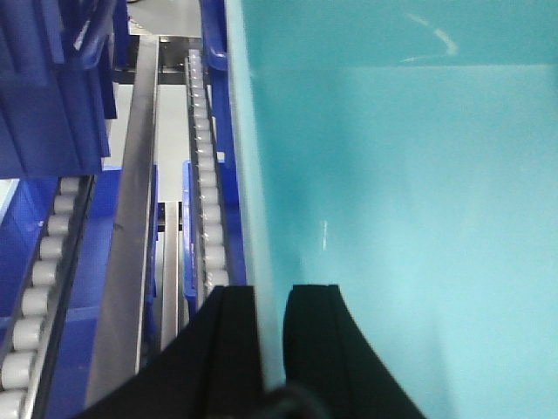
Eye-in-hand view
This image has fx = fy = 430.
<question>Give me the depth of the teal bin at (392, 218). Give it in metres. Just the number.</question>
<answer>0.207</answer>
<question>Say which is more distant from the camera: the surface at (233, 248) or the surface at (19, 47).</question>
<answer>surface at (233, 248)</answer>
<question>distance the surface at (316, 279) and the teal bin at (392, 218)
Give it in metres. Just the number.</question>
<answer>0.048</answer>
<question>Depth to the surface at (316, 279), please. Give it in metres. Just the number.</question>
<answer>0.211</answer>
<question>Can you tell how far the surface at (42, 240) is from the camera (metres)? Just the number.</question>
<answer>0.419</answer>
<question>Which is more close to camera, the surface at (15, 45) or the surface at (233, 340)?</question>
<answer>surface at (233, 340)</answer>
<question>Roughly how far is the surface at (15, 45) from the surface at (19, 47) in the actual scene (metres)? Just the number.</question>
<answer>0.003</answer>
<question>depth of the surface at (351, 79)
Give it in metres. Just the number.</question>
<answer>0.226</answer>
